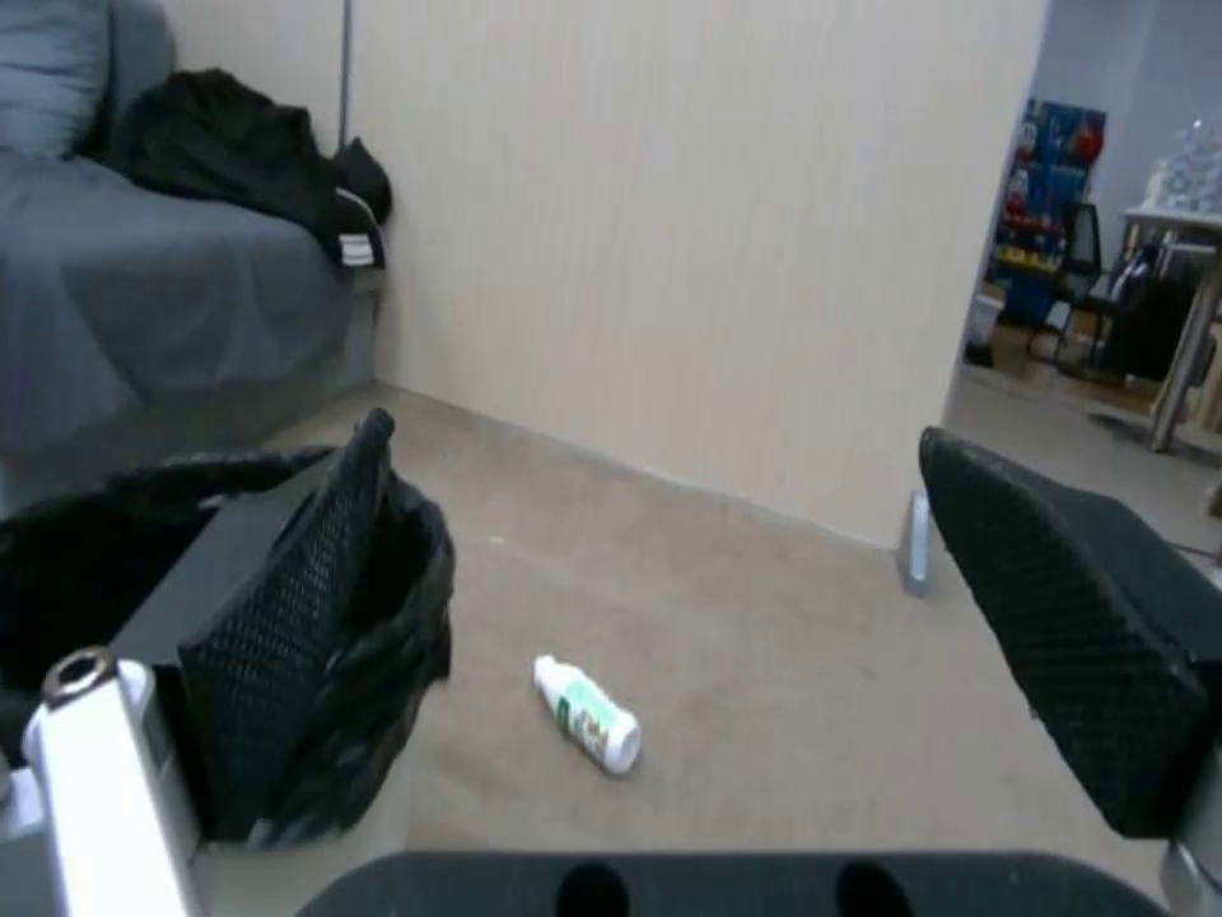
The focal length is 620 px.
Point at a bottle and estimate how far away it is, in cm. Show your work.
Pixel: (587, 715)
Opposite edges: (533, 663), (637, 759)
Apparent size = √((637 − 533)² + (759 − 663)²) = 142 px
Physical size ≈ 14.3 cm
Distance from the camera = focal length × physical size ÷ apparent size = 620 × 14.3 ÷ 142 = 62.4 cm
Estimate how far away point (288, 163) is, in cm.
122.5
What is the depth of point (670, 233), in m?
1.225
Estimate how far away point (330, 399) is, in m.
1.301
